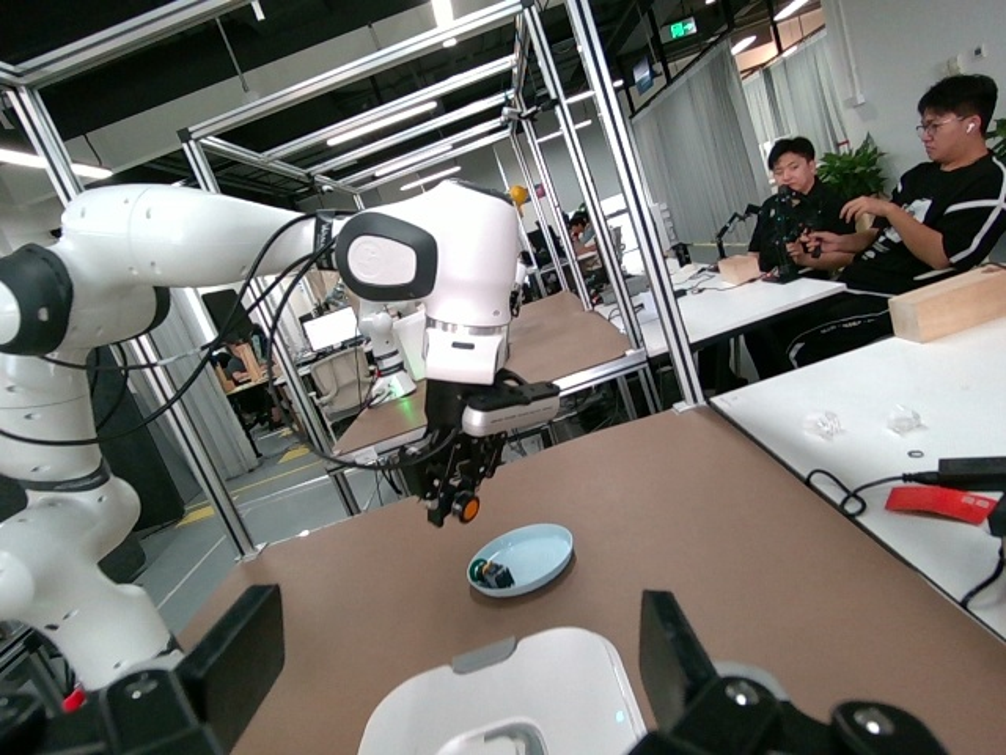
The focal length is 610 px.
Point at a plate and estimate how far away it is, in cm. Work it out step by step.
Position in the image: (536, 551)
Edges: (471, 586), (571, 536)
Size in pixels = sqrt((571 - 471)**2 + (586 - 536)**2) = 112 px
Real size ~ 18.3 cm
Distance = focal length * real size / size in pixels = 610 * 18.3 / 112 = 99.7 cm
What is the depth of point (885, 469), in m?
0.916
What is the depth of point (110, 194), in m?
0.595
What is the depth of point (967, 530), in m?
0.736
